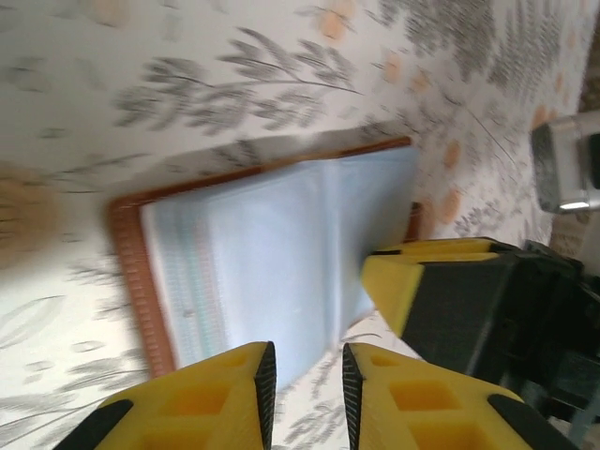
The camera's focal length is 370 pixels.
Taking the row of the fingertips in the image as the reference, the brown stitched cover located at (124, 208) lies above it.
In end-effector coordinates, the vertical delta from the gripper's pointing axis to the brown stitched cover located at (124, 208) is 27 mm up.
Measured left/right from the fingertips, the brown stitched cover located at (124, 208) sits 59 mm to the left.
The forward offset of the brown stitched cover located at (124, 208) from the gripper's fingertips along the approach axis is 36 mm.
